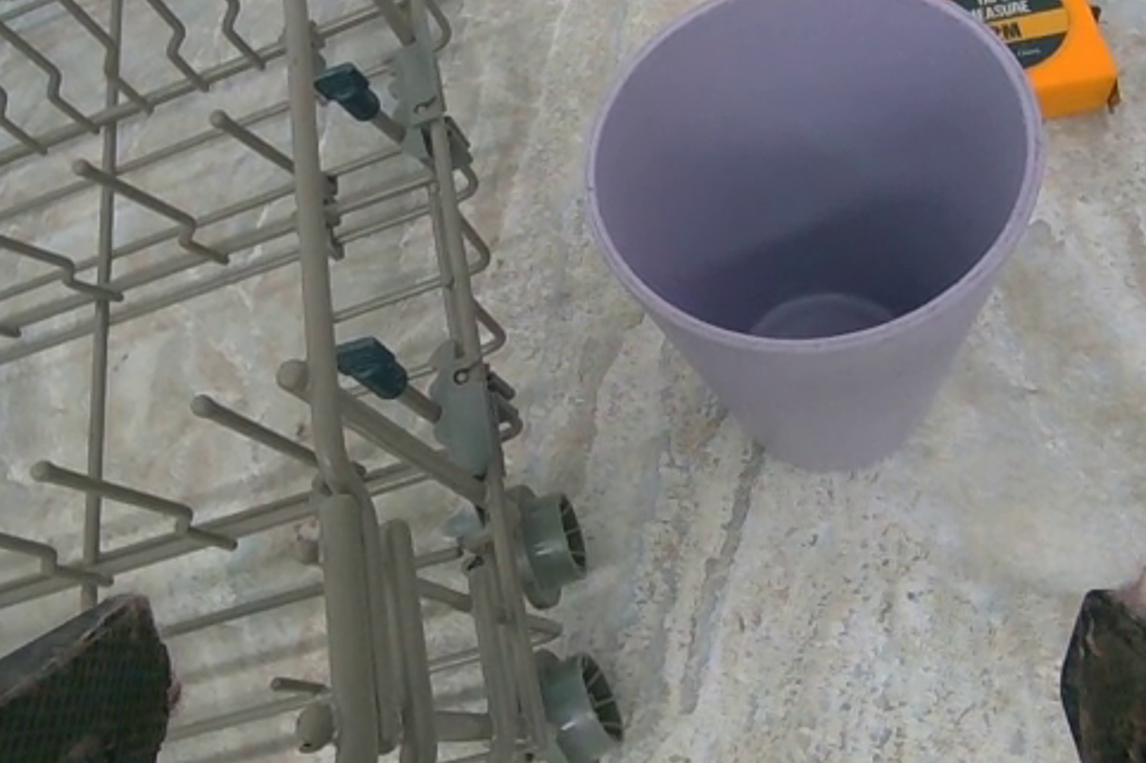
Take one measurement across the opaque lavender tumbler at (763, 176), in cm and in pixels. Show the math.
Actual size ~ 8.5 cm
Endpoints: (611, 94), (986, 296)
Size in pixels = sqrt((986 - 611)**2 + (296 - 94)**2) = 426 px
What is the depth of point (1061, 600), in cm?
24.8
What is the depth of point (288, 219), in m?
0.373
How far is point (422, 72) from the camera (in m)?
0.277
